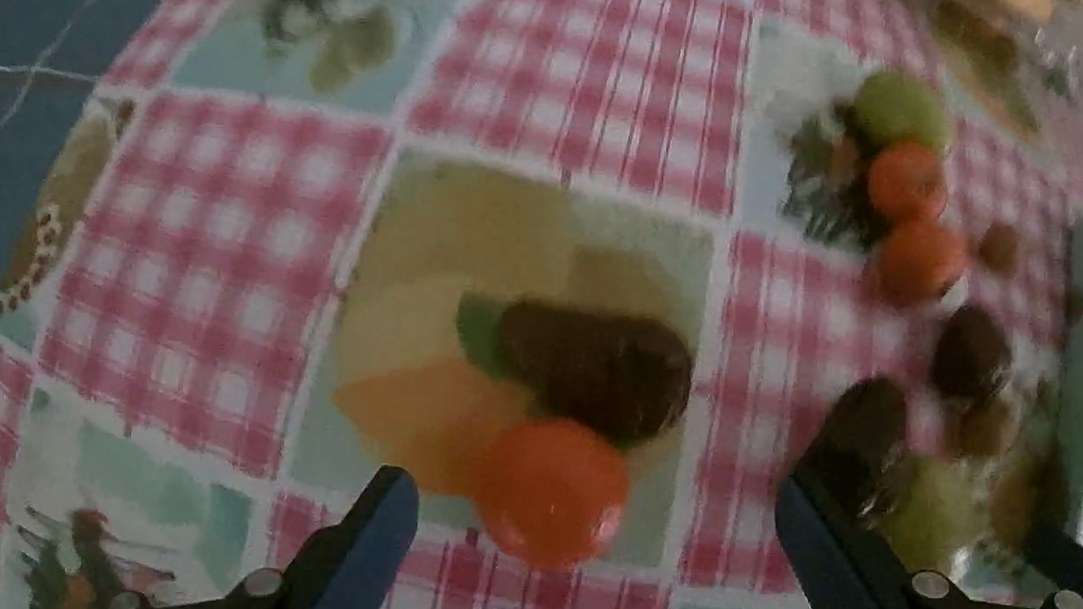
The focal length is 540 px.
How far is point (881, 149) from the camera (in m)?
0.209
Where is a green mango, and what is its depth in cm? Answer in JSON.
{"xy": [892, 106], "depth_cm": 19.0}
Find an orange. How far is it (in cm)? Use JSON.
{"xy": [547, 485], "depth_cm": 12.5}
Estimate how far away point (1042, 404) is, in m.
0.200
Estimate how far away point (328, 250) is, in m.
0.157
